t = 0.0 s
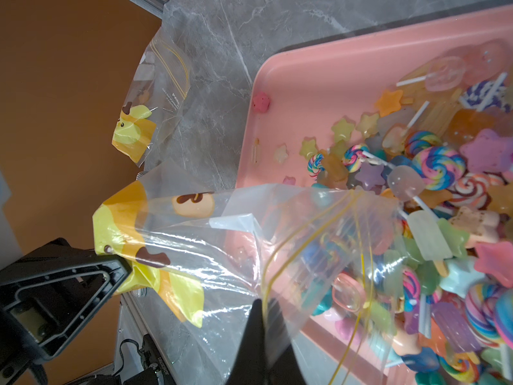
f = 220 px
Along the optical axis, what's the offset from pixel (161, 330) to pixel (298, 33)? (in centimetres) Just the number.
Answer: -23.2
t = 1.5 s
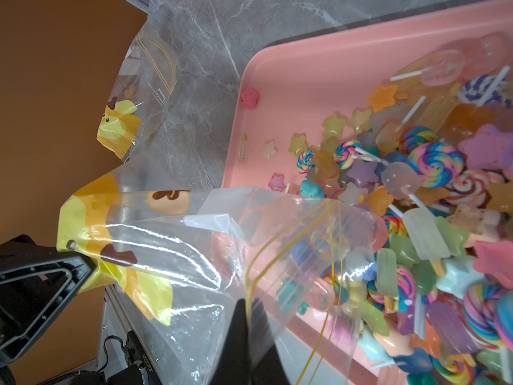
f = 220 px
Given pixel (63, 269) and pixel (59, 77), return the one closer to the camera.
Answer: pixel (63, 269)
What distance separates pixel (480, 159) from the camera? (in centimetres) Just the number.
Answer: 12.8
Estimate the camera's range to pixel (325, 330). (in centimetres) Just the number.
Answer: 20.9
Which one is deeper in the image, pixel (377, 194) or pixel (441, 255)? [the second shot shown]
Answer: pixel (377, 194)
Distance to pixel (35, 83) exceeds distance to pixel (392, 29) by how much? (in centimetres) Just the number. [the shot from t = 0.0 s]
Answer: 29.0
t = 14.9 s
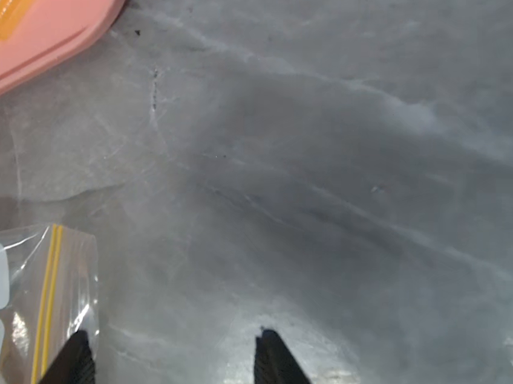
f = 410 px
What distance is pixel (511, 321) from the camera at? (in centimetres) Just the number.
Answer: 12.8
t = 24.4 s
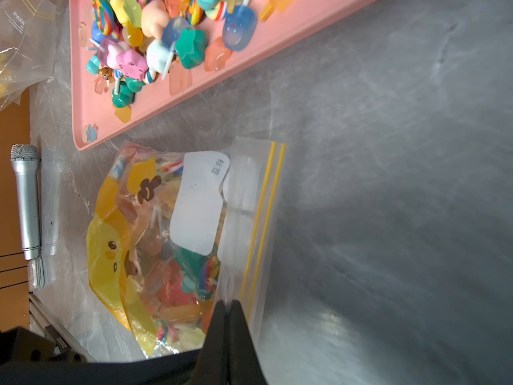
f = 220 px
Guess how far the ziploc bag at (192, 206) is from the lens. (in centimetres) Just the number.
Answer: 13.2
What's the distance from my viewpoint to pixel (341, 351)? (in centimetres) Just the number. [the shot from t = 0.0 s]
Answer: 20.0
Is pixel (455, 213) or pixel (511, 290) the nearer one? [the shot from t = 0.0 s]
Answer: pixel (511, 290)
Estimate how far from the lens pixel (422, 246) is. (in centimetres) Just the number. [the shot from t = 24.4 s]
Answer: 9.6
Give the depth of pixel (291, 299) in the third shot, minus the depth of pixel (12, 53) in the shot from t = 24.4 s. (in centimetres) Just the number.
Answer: -16.4
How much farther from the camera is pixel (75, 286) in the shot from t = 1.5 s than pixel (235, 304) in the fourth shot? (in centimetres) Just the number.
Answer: 5.5
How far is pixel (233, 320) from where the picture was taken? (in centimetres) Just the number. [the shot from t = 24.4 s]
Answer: 8.2
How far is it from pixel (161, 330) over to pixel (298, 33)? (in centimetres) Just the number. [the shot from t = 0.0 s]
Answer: 56.9
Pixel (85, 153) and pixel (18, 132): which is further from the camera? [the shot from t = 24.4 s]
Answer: pixel (18, 132)
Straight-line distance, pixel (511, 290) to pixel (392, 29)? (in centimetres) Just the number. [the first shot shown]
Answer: 18.5
